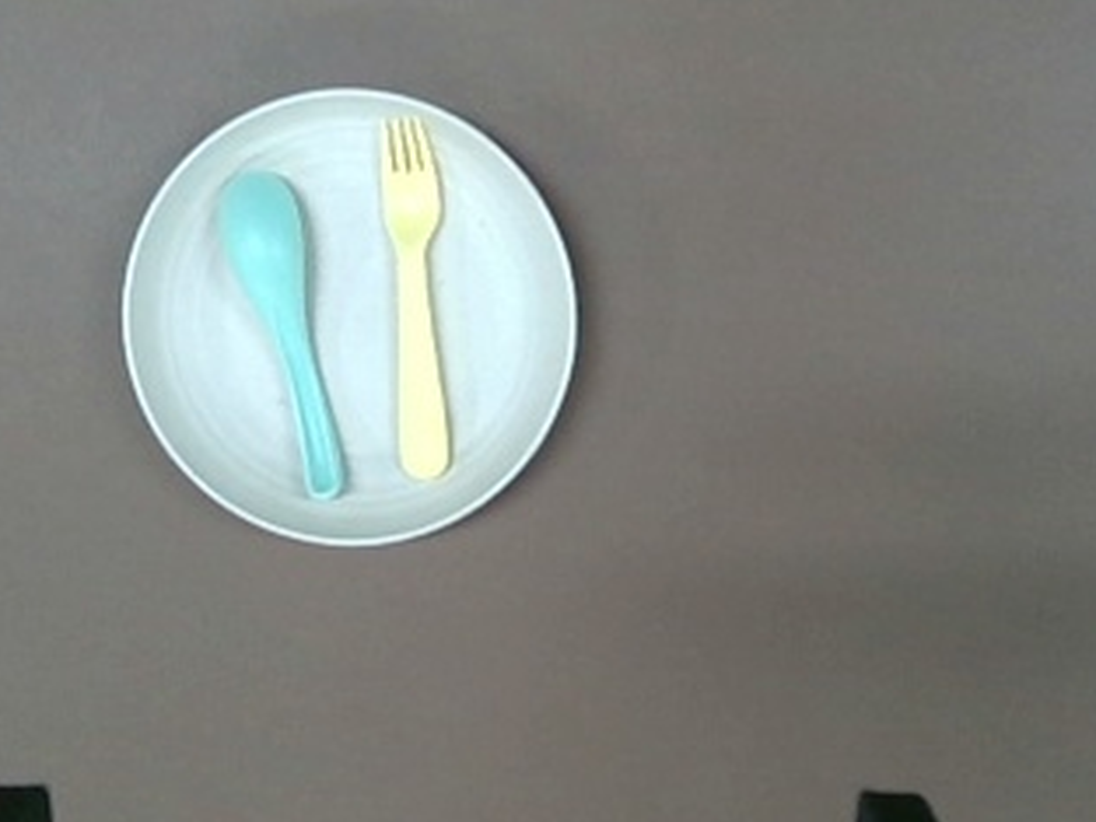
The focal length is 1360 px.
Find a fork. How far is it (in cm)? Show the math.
Position in the image: (407, 159)
Edge pixels: (408, 119), (422, 476)
Span in pixels = sqrt((422 - 408)^2 + (476 - 119)^2) = 357 px
True span ≈ 15.8 cm
Depth = focal length * true span / span in pixels = 1360 * 15.8 / 357 = 60.2 cm
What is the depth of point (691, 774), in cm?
61.7
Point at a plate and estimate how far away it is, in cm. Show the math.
Position in the image: (204, 369)
Edge pixels: (124, 318), (576, 318)
Span in pixels = 576 - 124 = 452 px
True span ≈ 20.0 cm
Depth = focal length * true span / span in pixels = 1360 * 20.0 / 452 = 60.2 cm
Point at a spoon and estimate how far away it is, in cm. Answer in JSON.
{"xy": [260, 215], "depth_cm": 59.9}
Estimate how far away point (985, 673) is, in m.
0.610
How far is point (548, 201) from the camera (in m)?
0.607
